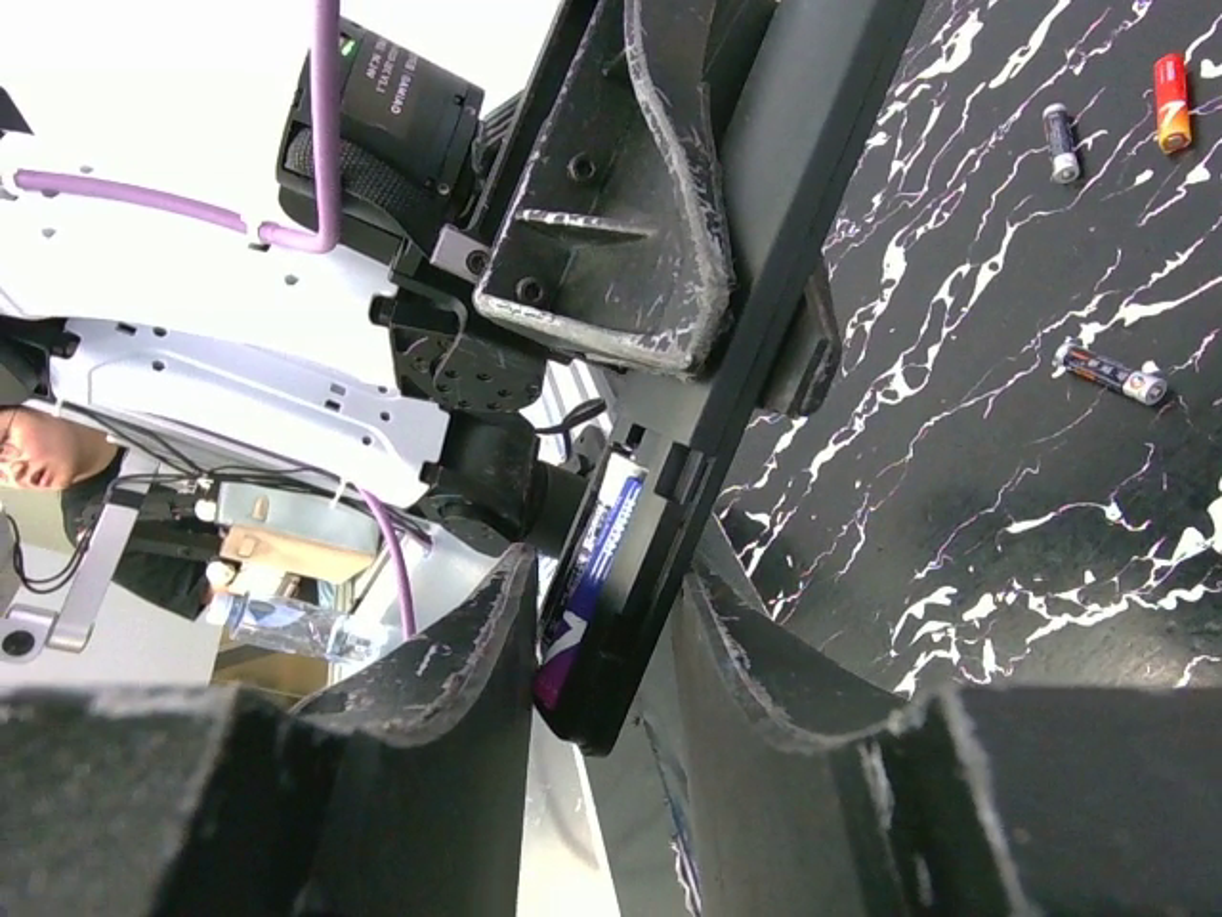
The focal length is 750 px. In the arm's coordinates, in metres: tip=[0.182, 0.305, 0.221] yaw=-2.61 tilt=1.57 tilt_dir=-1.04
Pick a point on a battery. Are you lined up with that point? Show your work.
Battery: at (1142, 386)
Going straight down, the gripper lands at: (609, 564)
Offset right in the image ≈ 0.071 m
Offset up in the image ≈ 0.116 m
Image right, in the arm's axes = (cos(yaw), sin(yaw)) = (cos(-2.61), sin(-2.61)) = (-0.862, -0.507)
Image up, in the arm's axes = (-sin(yaw), cos(yaw)) = (0.507, -0.862)
Move = offset right · image right + offset up · image up = 0.071 · (-0.862, -0.507) + 0.116 · (0.507, -0.862) = (-0.002, -0.136) m
Target = tip + move = (0.182, 0.305) + (-0.002, -0.136) = (0.180, 0.169) m
Length of the move = √((-0.002)² + (-0.136)²) = 0.136 m
Lined up (within 0.02 m)? 0.136 ≥ 0.02, so no
